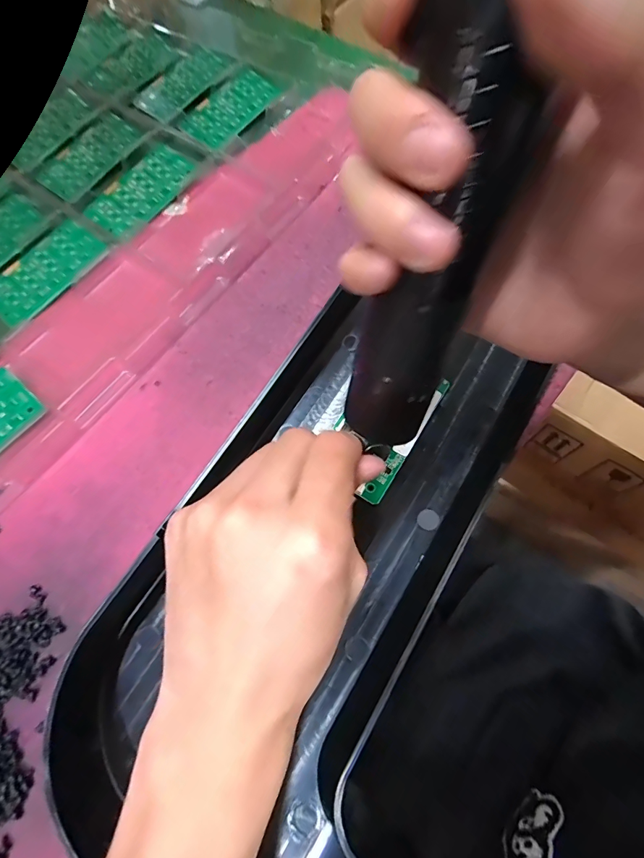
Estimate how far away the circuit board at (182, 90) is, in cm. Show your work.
Edges: (146, 114), (218, 53)
Physical size ≈ 9.1 cm
Size in the image = √((218 - 146)² + (114 - 53)²) = 94 px
Focal length ≈ 420 px
Depth = focal length · physical size / size in the image = 420 · 9.1 / 94 = 40.7 cm
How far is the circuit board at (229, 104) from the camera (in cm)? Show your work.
Edges: (193, 139), (267, 79)
Physical size ≈ 8.7 cm
Size in the image = √((267 - 193)² + (139 - 79)²) = 95 px
Depth = focal length · physical size / size in the image = 420 · 8.7 / 95 = 38.5 cm
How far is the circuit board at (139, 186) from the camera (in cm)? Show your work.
Edges: (102, 229), (184, 156)
Physical size ≈ 9.3 cm
Size in the image = √((184 - 102)² + (229 - 156)²) = 110 px
Depth = focal length · physical size / size in the image = 420 · 9.3 / 110 = 35.5 cm
